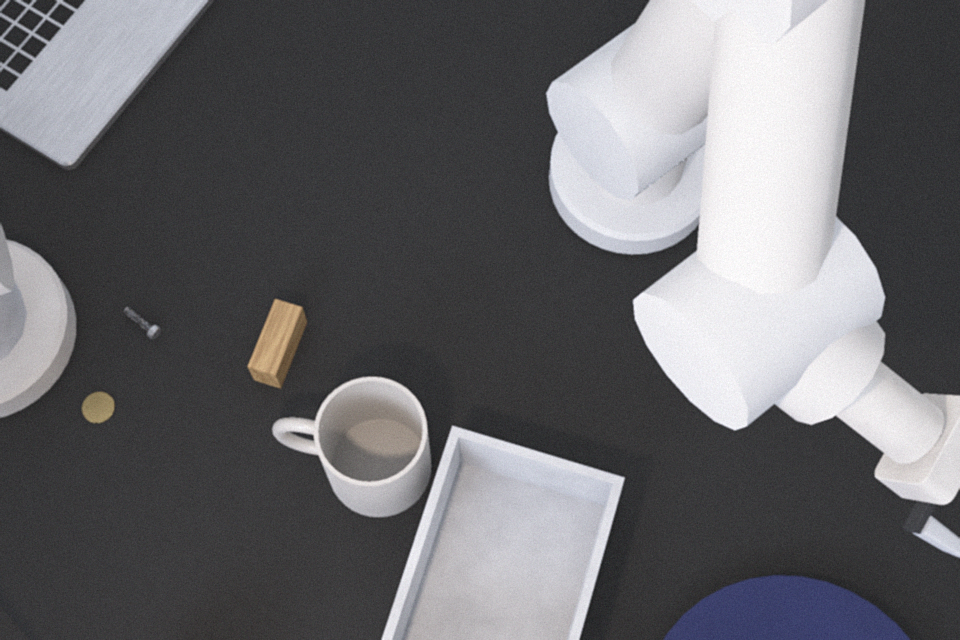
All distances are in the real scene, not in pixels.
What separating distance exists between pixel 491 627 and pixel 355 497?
141 mm

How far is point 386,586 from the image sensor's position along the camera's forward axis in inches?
41.17

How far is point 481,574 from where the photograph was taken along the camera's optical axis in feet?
3.432

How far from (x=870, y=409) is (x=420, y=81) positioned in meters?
0.509

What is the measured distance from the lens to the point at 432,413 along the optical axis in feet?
3.585

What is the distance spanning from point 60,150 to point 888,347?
0.693m

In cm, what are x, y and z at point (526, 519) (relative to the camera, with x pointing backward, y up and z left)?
(-106.1, -15.1, -3.5)

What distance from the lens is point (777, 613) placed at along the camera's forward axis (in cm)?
102.8

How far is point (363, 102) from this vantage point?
1.188 meters

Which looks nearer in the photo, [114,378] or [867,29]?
[114,378]

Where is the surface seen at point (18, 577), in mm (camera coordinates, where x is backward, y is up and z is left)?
(-1047, -193, 346)

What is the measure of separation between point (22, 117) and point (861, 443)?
2.405 feet

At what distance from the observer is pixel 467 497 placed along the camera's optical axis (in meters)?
1.066

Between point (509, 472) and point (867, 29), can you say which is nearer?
point (509, 472)

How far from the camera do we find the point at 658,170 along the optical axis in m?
1.006

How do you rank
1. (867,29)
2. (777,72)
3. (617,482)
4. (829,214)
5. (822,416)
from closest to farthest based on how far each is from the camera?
1. (777,72)
2. (829,214)
3. (822,416)
4. (617,482)
5. (867,29)

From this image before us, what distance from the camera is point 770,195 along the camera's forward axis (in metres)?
0.779
